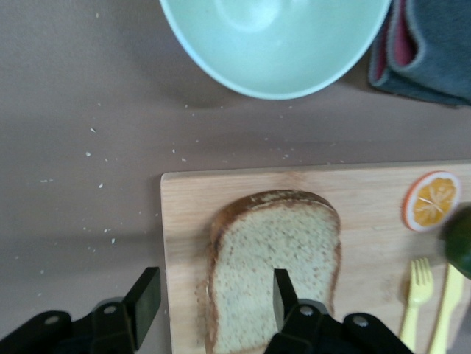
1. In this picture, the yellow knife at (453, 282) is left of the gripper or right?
Right
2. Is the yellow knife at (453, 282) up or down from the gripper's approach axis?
Down
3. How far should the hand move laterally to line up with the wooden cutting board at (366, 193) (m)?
Right: 0.120 m
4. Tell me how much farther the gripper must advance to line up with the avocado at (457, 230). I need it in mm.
Roughly 85 mm
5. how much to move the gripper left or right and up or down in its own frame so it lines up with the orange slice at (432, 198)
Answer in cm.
Right: 18.4 cm and up: 3.1 cm
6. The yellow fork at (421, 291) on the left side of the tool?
No
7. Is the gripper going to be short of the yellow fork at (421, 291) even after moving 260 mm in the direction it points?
No
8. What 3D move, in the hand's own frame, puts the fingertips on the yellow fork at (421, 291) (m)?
Right: 0.193 m, down: 0.065 m and forward: 0.106 m
